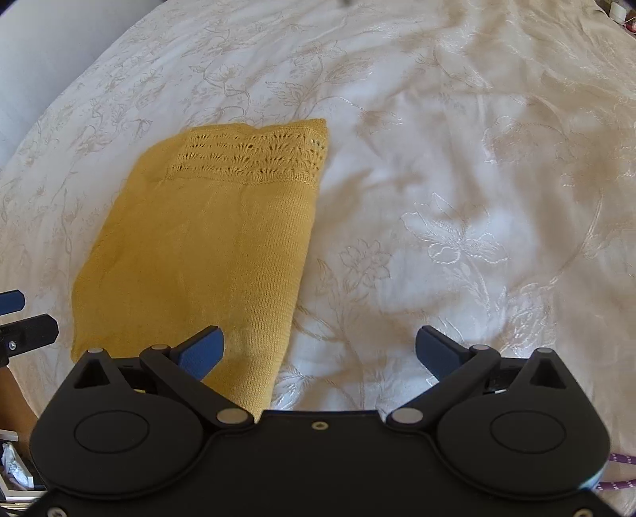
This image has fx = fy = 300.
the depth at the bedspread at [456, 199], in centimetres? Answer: roughly 19.8 centimetres
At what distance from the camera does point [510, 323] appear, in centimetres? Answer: roughly 15.5 centimetres
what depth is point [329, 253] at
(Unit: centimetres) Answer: roughly 19.6 centimetres
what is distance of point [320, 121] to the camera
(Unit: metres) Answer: roughly 0.234 metres
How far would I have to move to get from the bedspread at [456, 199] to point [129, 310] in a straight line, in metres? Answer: roughly 0.262 metres
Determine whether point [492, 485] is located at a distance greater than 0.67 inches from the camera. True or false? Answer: true
